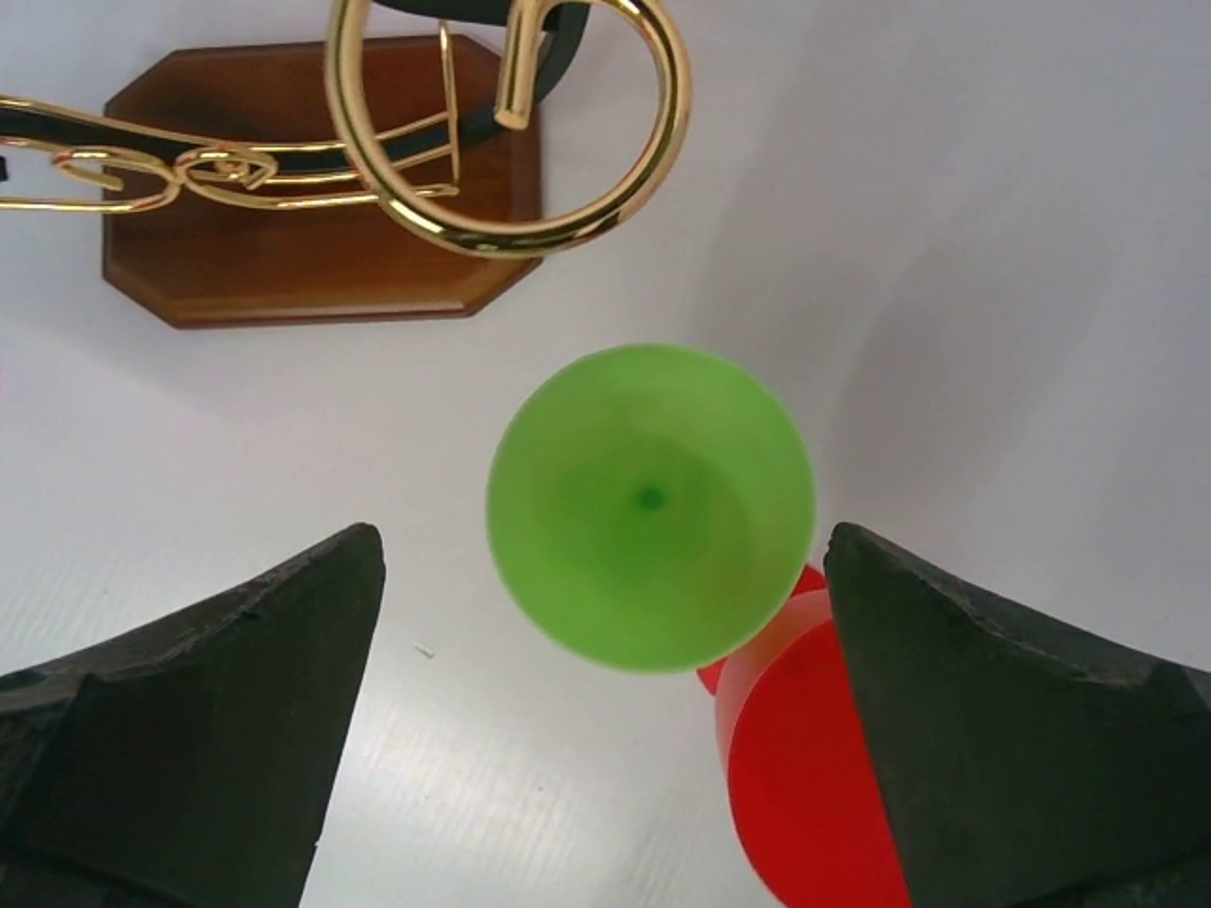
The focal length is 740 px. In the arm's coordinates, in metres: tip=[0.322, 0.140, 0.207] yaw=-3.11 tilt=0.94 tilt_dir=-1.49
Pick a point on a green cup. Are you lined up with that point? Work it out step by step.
Green cup: pixel (653, 492)
Where the gripper would land if lowered vertically: (613, 526)
Offset right in the picture ≈ 0.010 m
Offset up in the picture ≈ 0.009 m
Picture right, in the arm's axes = (cos(yaw), sin(yaw)) = (cos(-3.11), sin(-3.11)) = (-1.000, -0.032)
Picture up, in the arm's axes = (-sin(yaw), cos(yaw)) = (0.032, -1.000)
Move = offset right × picture right + offset up × picture up = 0.010 × (-1.000, -0.032) + 0.009 × (0.032, -1.000) = (-0.010, -0.009) m
New position = tip + move = (0.322, 0.140) + (-0.010, -0.009) = (0.312, 0.131) m
Length of the move = √((-0.010)² + (-0.009)²) = 0.013 m
Lined up (within 0.02 m)? 0.013 < 0.02, so yes
